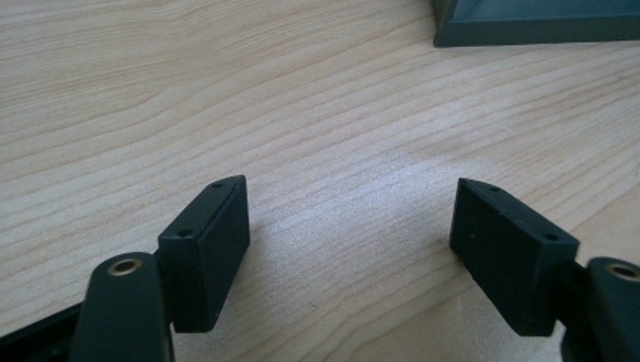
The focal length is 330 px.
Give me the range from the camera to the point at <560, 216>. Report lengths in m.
about 0.111 m
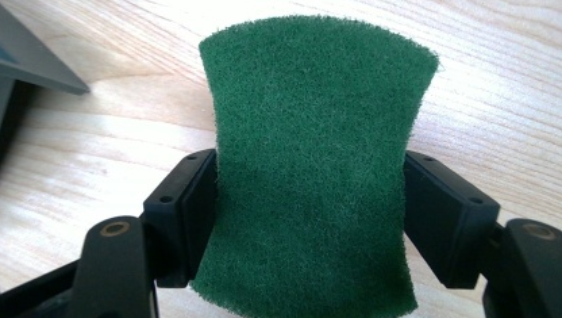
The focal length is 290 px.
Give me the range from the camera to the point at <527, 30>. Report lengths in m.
about 0.132 m
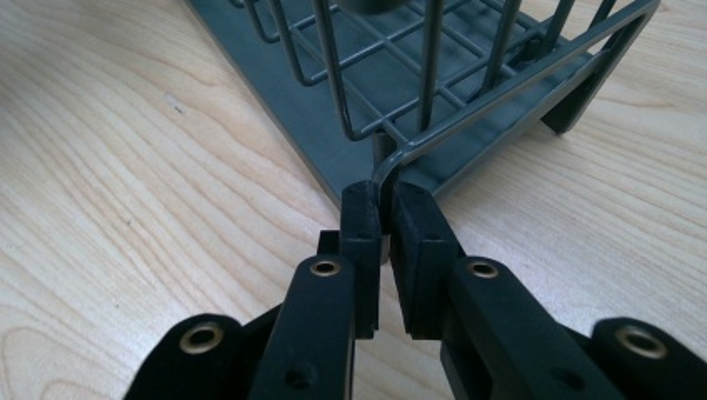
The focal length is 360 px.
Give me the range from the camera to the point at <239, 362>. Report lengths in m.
about 0.056 m
